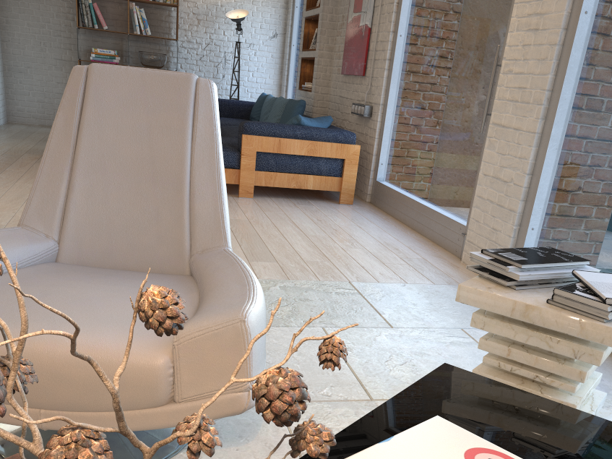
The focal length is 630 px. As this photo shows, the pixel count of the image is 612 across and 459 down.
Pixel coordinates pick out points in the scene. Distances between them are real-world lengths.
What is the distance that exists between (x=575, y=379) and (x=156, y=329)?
1703 millimetres

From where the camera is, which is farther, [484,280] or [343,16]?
[343,16]

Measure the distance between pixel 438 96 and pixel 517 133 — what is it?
138cm

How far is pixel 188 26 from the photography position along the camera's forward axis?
982 cm

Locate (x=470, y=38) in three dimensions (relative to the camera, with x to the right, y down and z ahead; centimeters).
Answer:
(114, -129, 468)

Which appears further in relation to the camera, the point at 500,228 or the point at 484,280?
the point at 500,228

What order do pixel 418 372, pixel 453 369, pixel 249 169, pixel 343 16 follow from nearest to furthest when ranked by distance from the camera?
pixel 453 369
pixel 418 372
pixel 249 169
pixel 343 16

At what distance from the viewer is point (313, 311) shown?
3.04m

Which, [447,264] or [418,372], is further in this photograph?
[447,264]

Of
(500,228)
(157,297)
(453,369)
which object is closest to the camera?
(157,297)

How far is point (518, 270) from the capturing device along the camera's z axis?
1.94 m

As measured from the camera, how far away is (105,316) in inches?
60.9

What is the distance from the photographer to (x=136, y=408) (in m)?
1.43

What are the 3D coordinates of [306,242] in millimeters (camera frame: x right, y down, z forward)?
(5, 93, 4390)

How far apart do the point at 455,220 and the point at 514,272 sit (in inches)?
105

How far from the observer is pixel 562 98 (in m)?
3.52

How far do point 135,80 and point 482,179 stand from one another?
2635mm

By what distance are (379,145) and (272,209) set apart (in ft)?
4.36

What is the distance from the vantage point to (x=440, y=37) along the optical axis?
515cm

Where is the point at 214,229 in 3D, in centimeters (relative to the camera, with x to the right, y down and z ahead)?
(-29, 0, 200)

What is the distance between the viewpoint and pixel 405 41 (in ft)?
19.1

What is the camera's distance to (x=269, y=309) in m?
3.00

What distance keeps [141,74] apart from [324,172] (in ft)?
12.6
